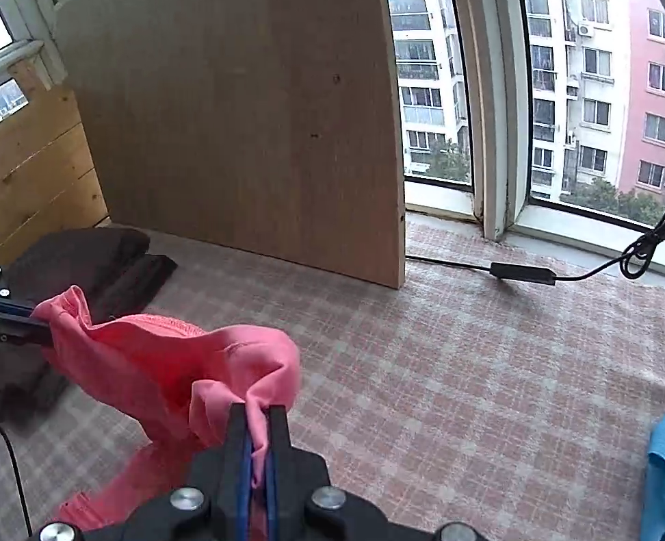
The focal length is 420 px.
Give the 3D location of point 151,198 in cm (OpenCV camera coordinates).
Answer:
(-27.0, -11.4, 59.2)

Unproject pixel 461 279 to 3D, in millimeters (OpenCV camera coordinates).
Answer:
(136, 8, 428)

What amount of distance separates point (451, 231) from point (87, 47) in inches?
22.64

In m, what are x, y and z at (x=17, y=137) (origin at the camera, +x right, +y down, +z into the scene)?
(-0.525, -0.245, 0.549)

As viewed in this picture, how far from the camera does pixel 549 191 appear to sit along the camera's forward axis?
446 mm

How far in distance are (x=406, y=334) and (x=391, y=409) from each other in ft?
0.261

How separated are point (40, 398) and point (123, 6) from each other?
0.492 meters

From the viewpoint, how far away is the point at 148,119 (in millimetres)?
506

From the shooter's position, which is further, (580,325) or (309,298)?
(309,298)

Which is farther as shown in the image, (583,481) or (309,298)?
(309,298)

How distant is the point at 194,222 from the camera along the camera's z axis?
1.856 feet

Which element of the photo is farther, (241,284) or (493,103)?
(241,284)

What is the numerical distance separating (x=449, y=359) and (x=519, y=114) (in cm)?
25.1

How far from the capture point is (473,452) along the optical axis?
0.973 feet

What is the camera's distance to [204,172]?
1.648 feet

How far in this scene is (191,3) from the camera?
37.3 cm

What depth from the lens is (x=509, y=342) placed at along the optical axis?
0.363 metres

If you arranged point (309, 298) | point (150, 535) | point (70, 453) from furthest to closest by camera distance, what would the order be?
point (309, 298), point (70, 453), point (150, 535)

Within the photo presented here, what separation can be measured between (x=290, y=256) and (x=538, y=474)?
0.354 metres

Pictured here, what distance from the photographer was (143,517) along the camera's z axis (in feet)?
0.214

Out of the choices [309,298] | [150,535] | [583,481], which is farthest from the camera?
[309,298]

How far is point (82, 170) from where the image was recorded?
0.659 meters

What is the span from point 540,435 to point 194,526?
0.309 meters
